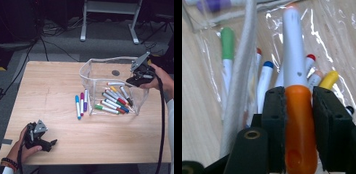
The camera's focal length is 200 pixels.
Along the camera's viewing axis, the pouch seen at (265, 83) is two hundred sixty-five millimetres out.
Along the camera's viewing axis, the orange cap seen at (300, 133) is ninety-one millimetres out.
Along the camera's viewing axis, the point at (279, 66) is two hundred eighty-three millimetres out.
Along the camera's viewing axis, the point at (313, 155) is eighty-eight millimetres out.
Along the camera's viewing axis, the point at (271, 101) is ninety-one millimetres out.
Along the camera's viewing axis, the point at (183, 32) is two hundred eighty-one millimetres out.
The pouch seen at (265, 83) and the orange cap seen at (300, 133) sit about one hundred seventy-seven millimetres from each other.
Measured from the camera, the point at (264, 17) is two hundred ninety-five millimetres away.
